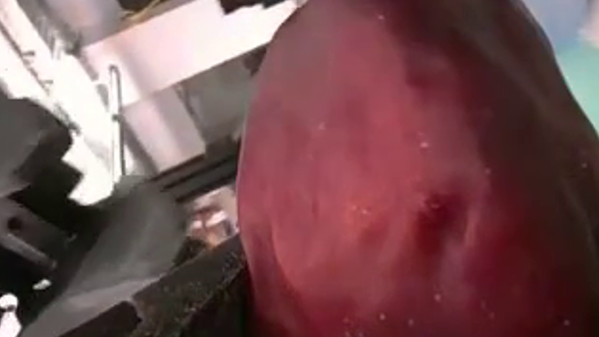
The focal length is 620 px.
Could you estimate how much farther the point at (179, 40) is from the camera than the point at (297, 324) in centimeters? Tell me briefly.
The point at (179, 40) sits 476.3 cm further back.
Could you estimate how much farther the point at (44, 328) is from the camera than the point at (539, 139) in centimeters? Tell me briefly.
The point at (44, 328) sits 11.5 cm further back.
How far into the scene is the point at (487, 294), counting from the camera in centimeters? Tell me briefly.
Around 6.9 cm.
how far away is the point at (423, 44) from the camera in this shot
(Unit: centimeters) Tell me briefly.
I'd estimate 7.7 cm.
